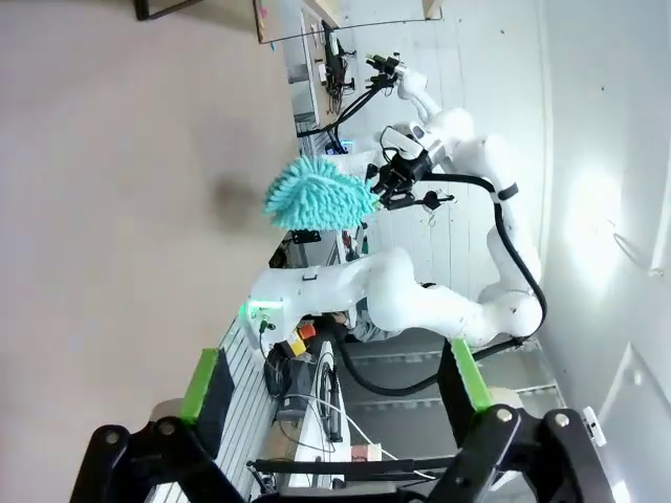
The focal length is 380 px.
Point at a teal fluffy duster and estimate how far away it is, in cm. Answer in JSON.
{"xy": [316, 198], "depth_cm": 53.8}
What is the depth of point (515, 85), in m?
3.172
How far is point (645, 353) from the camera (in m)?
2.081
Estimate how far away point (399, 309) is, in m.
0.779
